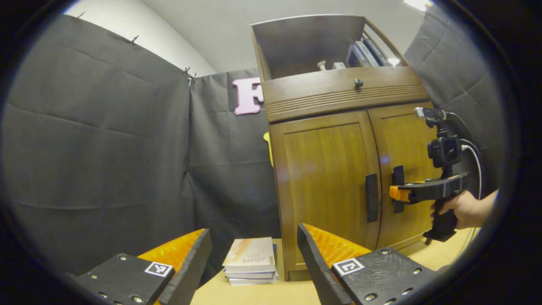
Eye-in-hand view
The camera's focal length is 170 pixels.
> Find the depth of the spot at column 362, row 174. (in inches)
Roughly 15.1 inches from the viewpoint.
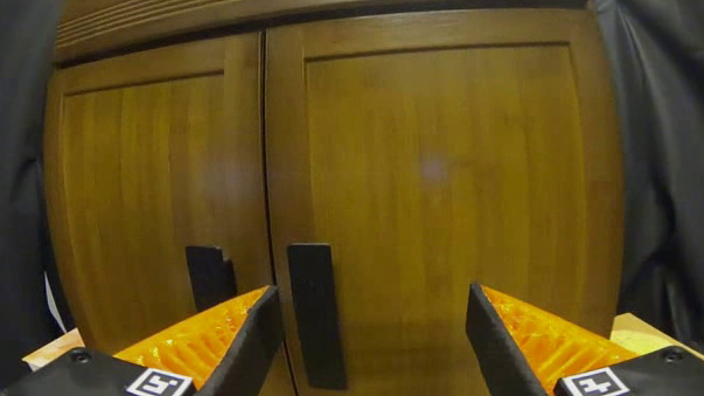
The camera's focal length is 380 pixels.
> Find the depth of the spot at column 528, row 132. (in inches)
Roughly 9.2 inches from the viewpoint.
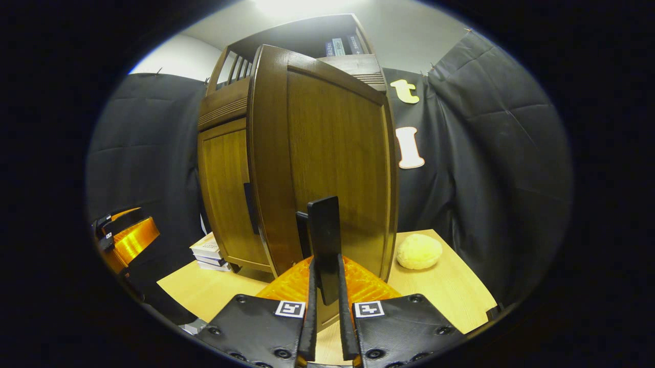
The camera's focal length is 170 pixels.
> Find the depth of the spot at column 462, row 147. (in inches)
Roughly 27.3 inches from the viewpoint.
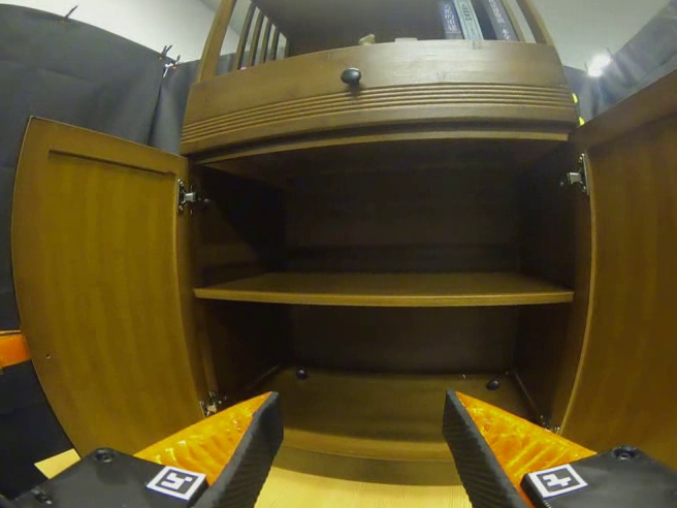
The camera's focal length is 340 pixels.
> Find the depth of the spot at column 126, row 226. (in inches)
Roughly 14.6 inches from the viewpoint.
